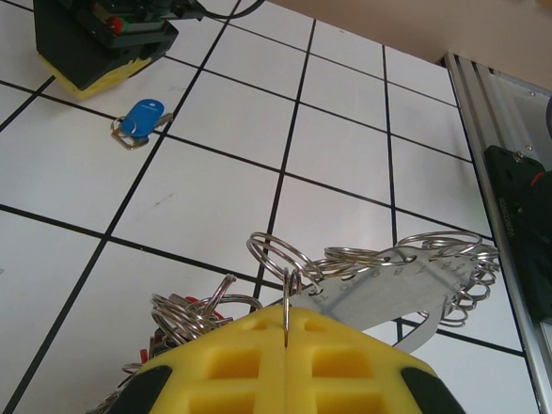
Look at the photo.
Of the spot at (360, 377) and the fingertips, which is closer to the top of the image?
the fingertips
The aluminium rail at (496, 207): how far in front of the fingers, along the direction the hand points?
247 mm
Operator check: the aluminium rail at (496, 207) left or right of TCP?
right
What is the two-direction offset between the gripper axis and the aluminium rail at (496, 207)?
right: 206 mm; down: 103 mm
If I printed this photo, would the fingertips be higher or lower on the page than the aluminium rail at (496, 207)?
lower
